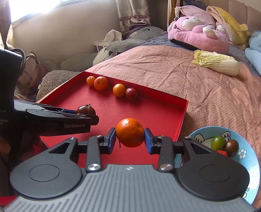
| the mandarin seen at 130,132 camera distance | 4.8 inches |
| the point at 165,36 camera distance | 28.7 inches |
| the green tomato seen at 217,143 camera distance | 7.0 inches |
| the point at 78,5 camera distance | 35.4 inches |
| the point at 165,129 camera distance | 9.3 inches |
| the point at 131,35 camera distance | 49.0 inches |
